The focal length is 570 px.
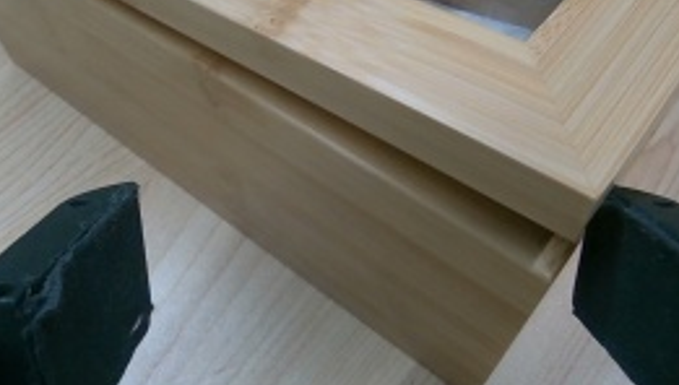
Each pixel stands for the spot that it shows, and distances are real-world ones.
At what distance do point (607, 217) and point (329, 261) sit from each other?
7.9cm

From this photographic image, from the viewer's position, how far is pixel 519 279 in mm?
102

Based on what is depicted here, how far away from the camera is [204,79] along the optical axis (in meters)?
0.132

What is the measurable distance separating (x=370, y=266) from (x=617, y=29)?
0.074 metres

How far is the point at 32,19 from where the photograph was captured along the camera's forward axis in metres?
0.187

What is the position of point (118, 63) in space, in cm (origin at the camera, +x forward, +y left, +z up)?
(16.2, 6.3, 3.7)

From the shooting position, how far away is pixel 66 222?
0.087 m

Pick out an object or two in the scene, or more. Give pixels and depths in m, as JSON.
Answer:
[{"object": "wooden box", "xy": [344, 214], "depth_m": 0.130}]

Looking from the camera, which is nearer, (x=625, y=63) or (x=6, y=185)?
(x=625, y=63)

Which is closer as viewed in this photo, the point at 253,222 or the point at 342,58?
the point at 342,58

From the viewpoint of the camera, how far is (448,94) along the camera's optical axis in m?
0.096

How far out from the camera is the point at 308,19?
0.094m

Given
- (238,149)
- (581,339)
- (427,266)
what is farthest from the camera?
(581,339)

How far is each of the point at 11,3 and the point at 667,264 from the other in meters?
0.206

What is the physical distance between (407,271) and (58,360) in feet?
0.253

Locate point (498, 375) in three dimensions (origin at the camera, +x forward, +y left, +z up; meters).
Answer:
(0.159, -0.045, -0.052)

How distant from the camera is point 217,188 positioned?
6.94 inches

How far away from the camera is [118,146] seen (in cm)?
21.2
